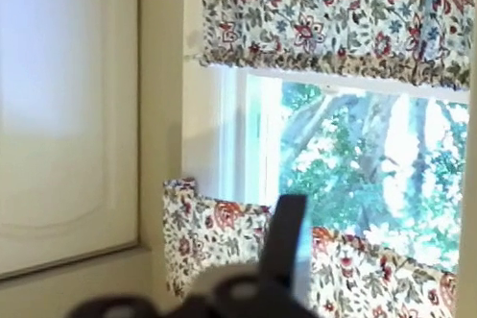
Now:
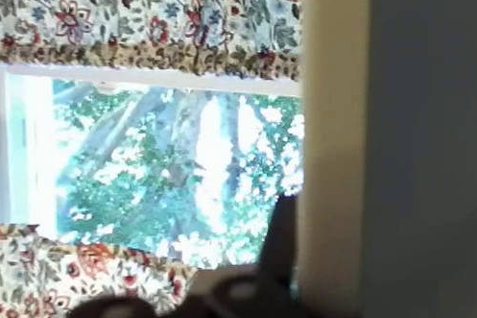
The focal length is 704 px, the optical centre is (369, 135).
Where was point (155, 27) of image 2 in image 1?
[380, 41]
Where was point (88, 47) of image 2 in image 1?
[321, 56]
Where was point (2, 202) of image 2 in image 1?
[238, 184]
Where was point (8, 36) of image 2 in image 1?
[254, 43]
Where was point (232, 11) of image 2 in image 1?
[450, 29]
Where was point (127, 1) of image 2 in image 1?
[356, 17]
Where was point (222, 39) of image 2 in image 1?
[439, 54]
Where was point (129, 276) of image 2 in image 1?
[345, 258]
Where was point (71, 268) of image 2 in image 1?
hidden
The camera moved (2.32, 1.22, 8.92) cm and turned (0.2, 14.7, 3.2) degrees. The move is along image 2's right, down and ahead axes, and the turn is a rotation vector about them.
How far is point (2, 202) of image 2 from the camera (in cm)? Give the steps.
Match in image 1: (238, 184)
Lens distortion: small
With the camera's turn undone = (238, 184) rotated by (-0.2, -14.7, -3.2) degrees = (41, 204)
Shift in x = 41 - 2 = 39 px
Pixels from centre = 41 - 369 = -328 px
Depth = (focal length × move right - pixels from centre × move ahead) / shift = (704 × 2.32 - (-328) × 8.92) / 39 = (1633.28 - (-2925.76)) / 39 = 4559.04 / 39 = 116.9 cm
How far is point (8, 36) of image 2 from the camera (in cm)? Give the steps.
Match in image 1: (254, 43)
Lens distortion: small
With the camera's turn undone = (254, 43) rotated by (-0.2, -14.7, -3.2) degrees = (51, 51)
Shift in x = 51 - 8 = 43 px
Pixels from centre = 51 - 369 = -318 px
Depth = (focal length × move right - pixels from centre × move ahead) / shift = (704 × 2.32 - (-318) × 8.92) / 43 = (1633.28 - (-2836.56)) / 43 = 4469.84 / 43 = 103.9 cm
